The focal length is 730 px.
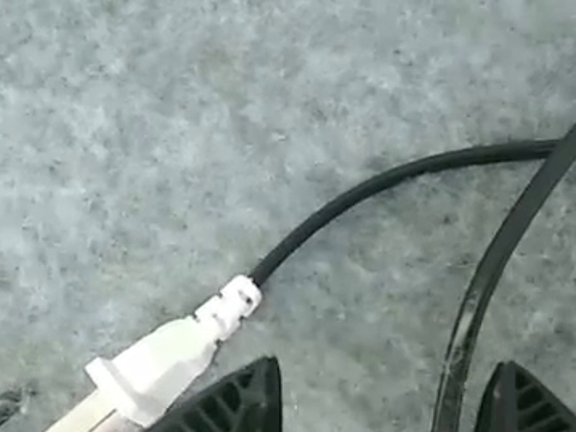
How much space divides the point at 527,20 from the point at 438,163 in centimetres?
3.8

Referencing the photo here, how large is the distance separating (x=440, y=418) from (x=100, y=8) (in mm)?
126

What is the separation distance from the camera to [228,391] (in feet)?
0.38

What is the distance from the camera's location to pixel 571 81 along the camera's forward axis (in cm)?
16.2

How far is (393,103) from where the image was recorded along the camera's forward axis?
16.8 cm

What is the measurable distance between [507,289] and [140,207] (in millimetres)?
87

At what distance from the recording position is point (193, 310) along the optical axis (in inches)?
6.62

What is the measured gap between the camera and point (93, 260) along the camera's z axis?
0.573ft

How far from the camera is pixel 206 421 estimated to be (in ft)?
0.35

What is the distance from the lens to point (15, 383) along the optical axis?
173mm

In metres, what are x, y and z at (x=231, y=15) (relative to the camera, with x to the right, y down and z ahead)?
(-0.013, -0.048, 0.179)

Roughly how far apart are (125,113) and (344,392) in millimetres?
84

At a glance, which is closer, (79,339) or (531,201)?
(531,201)

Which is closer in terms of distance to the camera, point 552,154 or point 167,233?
point 552,154

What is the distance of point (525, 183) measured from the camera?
161mm

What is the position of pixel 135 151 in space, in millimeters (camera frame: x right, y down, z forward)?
(-36, -15, 177)

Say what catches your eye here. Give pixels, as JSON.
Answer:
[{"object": "cord", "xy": [462, 323]}]
